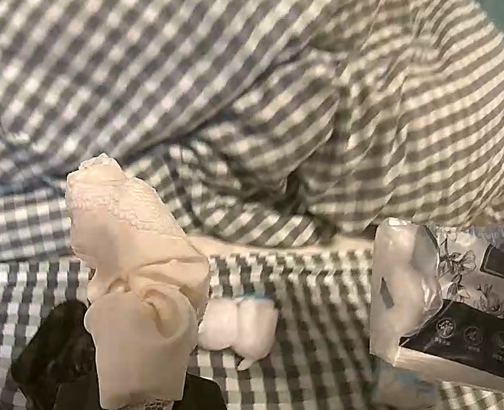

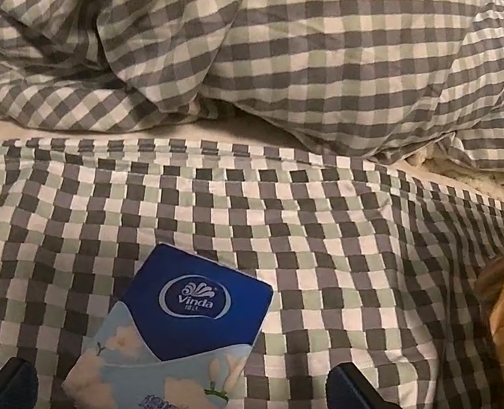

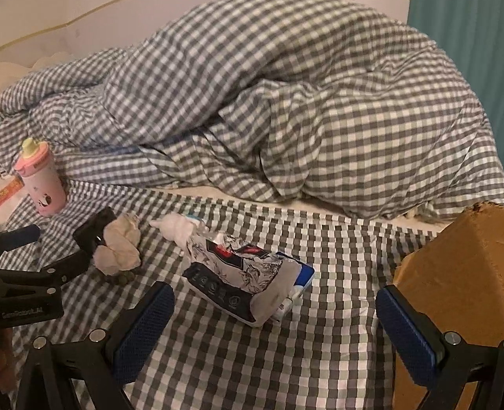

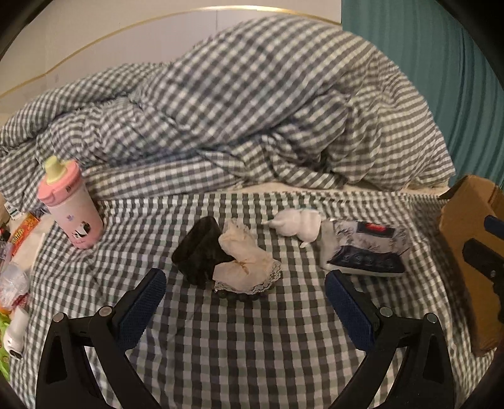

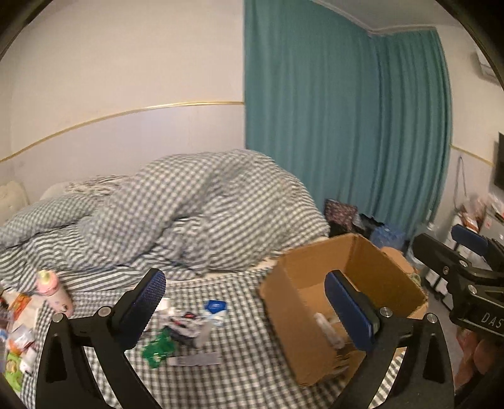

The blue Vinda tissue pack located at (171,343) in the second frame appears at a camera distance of 4.2 inches.
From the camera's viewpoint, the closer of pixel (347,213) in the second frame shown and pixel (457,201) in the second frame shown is pixel (347,213) in the second frame shown.
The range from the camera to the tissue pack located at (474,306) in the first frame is 6.5 inches.
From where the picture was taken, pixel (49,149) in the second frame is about 7.3 inches away.
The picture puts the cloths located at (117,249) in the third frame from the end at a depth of 10.5 inches.
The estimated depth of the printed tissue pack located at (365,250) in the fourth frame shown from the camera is 7.8 inches.
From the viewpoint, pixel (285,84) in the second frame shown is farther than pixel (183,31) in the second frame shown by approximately 1.0 inches.
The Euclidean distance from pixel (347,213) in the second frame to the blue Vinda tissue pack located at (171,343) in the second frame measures 4.8 inches.
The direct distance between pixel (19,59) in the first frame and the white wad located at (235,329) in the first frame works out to 9.7 inches.
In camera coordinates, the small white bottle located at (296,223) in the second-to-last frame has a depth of 9.5 inches.
